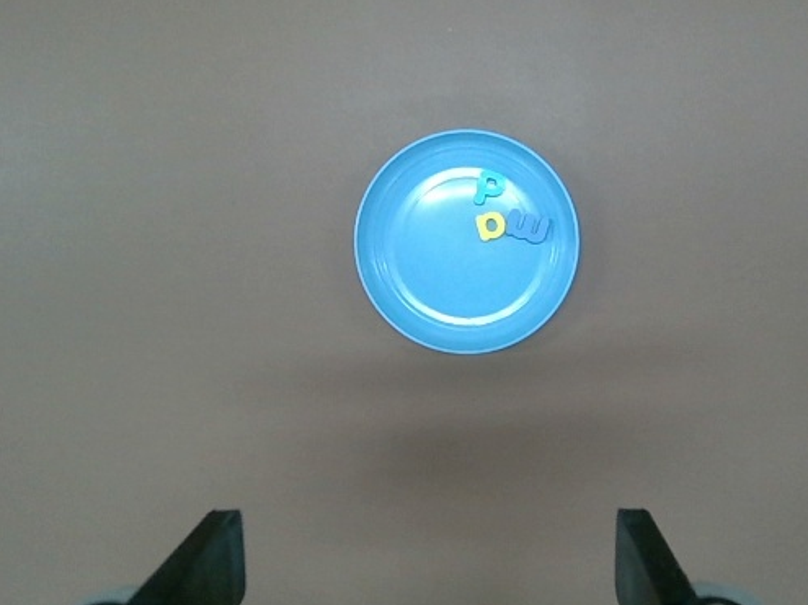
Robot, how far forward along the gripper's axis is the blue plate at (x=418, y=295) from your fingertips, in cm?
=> 41.6 cm
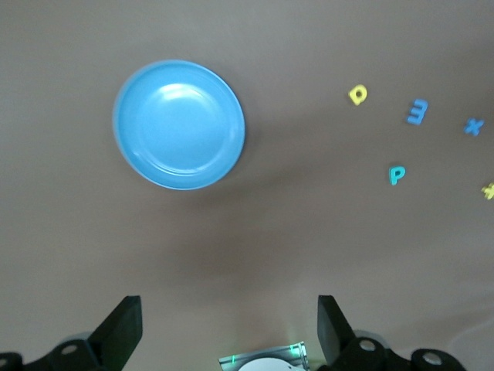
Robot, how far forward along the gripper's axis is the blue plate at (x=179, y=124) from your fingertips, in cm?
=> 32.3 cm
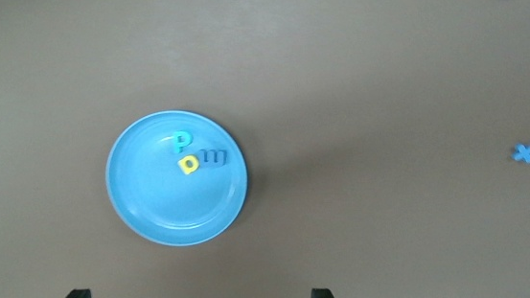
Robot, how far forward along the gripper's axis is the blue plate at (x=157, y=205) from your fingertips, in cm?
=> 37.9 cm
